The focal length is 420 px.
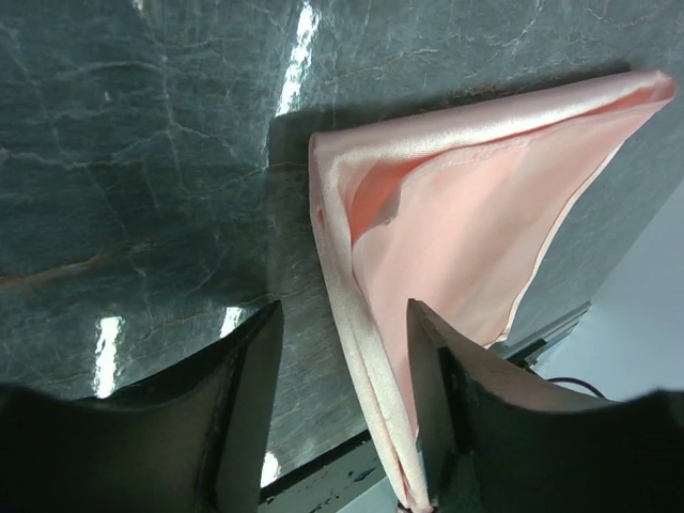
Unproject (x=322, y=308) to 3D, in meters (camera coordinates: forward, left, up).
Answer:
(0.178, 0.011, -0.021)

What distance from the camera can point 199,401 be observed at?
0.228 ft

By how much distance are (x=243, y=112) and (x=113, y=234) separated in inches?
1.69

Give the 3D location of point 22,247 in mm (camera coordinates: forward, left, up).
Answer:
(88, 69, 2)

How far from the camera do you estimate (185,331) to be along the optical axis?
0.441 ft

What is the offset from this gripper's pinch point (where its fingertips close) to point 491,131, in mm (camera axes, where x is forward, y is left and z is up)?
(6, -55, 66)

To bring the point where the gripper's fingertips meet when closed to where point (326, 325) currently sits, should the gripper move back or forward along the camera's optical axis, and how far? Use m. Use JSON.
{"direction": "forward", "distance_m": 0.039}

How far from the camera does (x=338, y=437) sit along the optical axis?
0.952 feet

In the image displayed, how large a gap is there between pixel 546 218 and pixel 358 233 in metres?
0.186

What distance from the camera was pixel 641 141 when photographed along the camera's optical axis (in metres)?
0.344

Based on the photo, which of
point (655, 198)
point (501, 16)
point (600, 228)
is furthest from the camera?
point (655, 198)

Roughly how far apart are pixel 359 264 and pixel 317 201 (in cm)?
4.2

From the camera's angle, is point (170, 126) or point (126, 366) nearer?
point (170, 126)

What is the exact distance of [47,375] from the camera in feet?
0.363

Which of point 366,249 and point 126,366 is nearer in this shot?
point 126,366

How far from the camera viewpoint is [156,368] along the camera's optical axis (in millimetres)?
136

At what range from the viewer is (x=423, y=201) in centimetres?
16.6

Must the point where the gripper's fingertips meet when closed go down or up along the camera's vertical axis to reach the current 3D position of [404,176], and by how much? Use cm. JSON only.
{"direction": "up", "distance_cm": 4.6}

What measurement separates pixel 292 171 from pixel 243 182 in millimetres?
16

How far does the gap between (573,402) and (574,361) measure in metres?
0.838

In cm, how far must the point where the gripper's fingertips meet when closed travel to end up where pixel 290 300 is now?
2.3

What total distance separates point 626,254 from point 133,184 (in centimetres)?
77.4

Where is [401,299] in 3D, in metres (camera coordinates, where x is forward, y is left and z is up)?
(0.212, -0.027, -0.021)

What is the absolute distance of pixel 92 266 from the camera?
101 millimetres

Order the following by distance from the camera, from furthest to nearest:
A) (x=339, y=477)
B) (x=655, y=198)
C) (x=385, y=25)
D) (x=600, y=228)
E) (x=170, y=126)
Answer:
(x=655, y=198), (x=600, y=228), (x=339, y=477), (x=385, y=25), (x=170, y=126)

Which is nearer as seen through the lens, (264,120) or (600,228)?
(264,120)

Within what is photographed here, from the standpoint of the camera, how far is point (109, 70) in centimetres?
8.0
